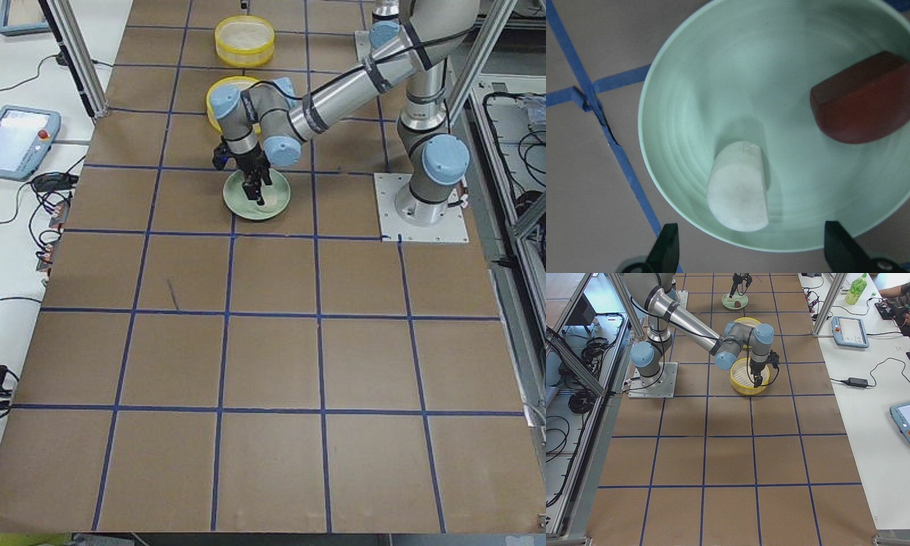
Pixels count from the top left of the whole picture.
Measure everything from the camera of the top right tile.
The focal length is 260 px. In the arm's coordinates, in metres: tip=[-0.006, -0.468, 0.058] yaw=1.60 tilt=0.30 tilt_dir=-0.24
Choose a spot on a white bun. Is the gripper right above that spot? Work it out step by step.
White bun: at (738, 187)
Spot straight below the gripper: (750, 207)
Gap right in the image ≈ -0.009 m
Gap up in the image ≈ 0.014 m
Image right, in the arm's axes = (cos(yaw), sin(yaw)) = (cos(1.60), sin(1.60)) = (-0.029, 1.000)
Image up, in the arm's axes = (-sin(yaw), cos(yaw)) = (-1.000, -0.029)
Move = gap right * image right + gap up * image up = -0.009 * (-0.029, 1.000) + 0.014 * (-1.000, -0.029) = (-0.014, -0.009) m
New position = tip + move = (-0.006, -0.468) + (-0.014, -0.009) = (-0.020, -0.477) m
Distance to move = sqrt((-0.014)^2 + (-0.009)^2) = 0.017 m
Lined up (within 0.02 m)? 0.017 < 0.02, so yes
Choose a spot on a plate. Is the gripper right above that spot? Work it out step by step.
Plate: at (717, 68)
Spot straight below the gripper: (750, 207)
Gap right in the image ≈ -0.023 m
Gap up in the image ≈ 0.089 m
Image right, in the arm's axes = (cos(yaw), sin(yaw)) = (cos(1.60), sin(1.60)) = (-0.029, 1.000)
Image up, in the arm's axes = (-sin(yaw), cos(yaw)) = (-1.000, -0.029)
Move = gap right * image right + gap up * image up = -0.023 * (-0.029, 1.000) + 0.089 * (-1.000, -0.029) = (-0.088, -0.026) m
New position = tip + move = (-0.006, -0.468) + (-0.088, -0.026) = (-0.094, -0.494) m
Distance to move = sqrt((-0.088)^2 + (-0.026)^2) = 0.092 m
Lined up (within 0.02 m)? 0.092 >= 0.02, so no
